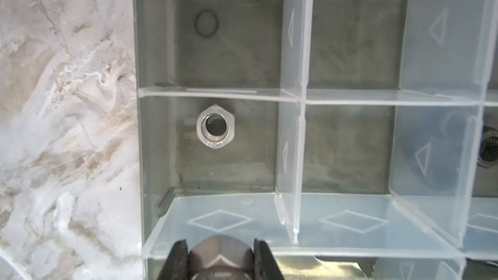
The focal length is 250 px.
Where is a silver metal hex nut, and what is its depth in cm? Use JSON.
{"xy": [215, 122], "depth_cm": 16.8}
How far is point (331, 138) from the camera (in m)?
0.165
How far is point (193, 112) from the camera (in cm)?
16.8
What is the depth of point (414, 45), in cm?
14.5
